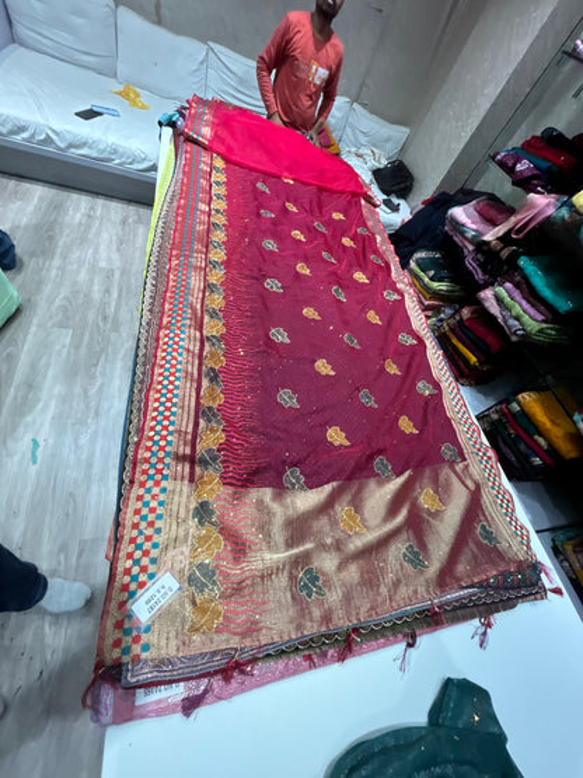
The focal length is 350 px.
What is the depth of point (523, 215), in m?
1.46
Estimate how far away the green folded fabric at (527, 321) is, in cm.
147.5
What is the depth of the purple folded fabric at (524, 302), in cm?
153.5
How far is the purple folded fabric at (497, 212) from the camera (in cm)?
181.7
